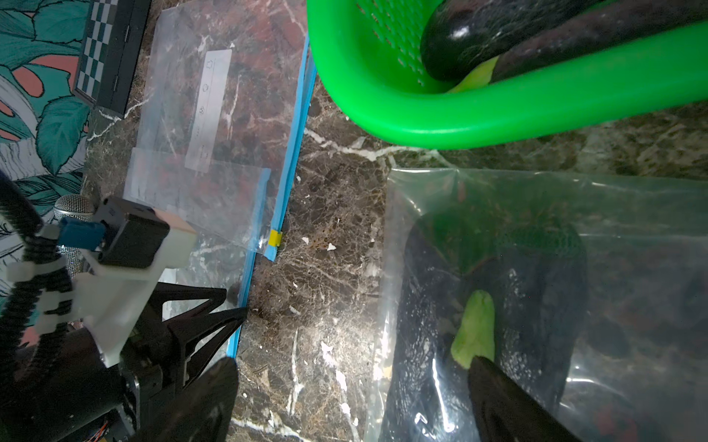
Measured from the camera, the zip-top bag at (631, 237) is 12.5 centimetres away.
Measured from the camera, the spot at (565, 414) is 13.3 centimetres away.
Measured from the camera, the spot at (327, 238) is 21.4 centimetres away.
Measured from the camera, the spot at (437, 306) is 13.4 centimetres away.
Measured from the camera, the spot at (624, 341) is 12.4 centimetres away.
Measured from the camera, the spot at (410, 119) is 8.3 centimetres away.
